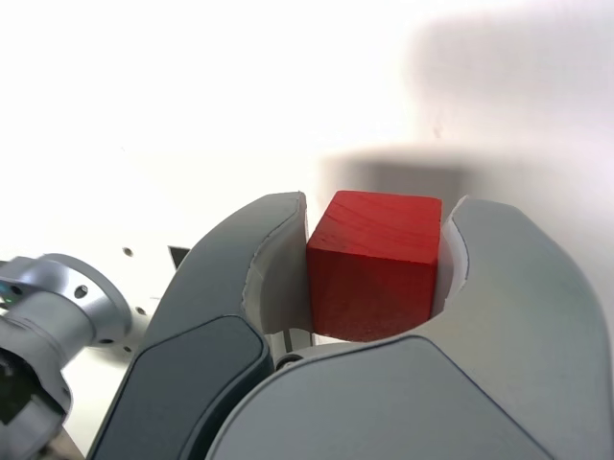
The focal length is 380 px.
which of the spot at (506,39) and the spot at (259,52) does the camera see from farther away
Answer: the spot at (259,52)
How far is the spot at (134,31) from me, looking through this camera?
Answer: roughly 0.201 m
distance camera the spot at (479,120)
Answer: roughly 0.177 m
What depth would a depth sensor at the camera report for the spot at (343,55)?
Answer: roughly 0.179 m
